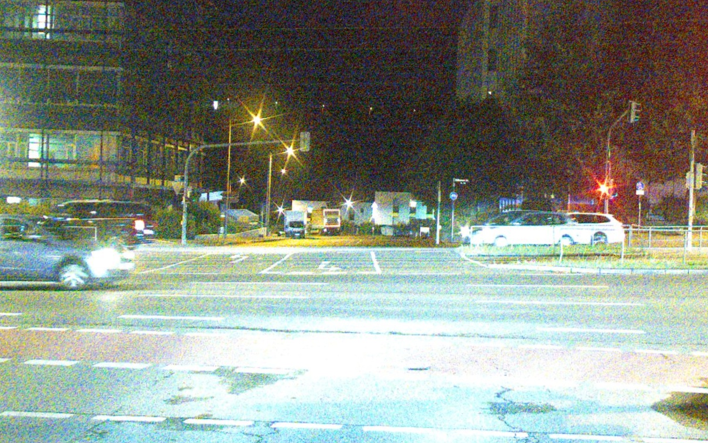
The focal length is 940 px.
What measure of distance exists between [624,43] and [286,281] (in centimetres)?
3944

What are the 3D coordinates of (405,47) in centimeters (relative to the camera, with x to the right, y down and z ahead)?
(171, -542, 3091)

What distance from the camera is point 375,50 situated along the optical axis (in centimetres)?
3125

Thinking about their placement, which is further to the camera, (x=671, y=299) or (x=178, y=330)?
(x=671, y=299)

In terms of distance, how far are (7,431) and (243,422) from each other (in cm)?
161

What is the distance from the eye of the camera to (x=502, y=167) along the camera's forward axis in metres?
58.2

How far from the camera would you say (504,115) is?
59.5 m

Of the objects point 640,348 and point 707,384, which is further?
point 640,348

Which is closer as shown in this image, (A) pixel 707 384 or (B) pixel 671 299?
(A) pixel 707 384

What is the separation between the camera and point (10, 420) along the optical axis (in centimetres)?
704

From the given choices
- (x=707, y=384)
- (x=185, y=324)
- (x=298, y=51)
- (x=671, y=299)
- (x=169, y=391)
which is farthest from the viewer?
(x=298, y=51)

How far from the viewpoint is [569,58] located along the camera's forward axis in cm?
5097

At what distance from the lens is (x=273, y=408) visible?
7645 mm

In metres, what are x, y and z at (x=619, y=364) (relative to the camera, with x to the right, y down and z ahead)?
(2.92, 1.49, 10.20)

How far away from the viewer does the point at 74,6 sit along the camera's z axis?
60238 mm

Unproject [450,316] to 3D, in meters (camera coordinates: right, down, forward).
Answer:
(1.48, 1.39, 14.51)

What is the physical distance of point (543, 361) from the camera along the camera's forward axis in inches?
403

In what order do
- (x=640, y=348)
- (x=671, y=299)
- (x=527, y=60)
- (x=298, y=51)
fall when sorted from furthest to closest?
1. (x=527, y=60)
2. (x=298, y=51)
3. (x=671, y=299)
4. (x=640, y=348)

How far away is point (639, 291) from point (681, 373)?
921 cm

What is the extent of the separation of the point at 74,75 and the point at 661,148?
3608 centimetres

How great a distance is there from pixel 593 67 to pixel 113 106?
29563mm

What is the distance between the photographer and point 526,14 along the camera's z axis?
205ft

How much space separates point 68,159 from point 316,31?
121 feet
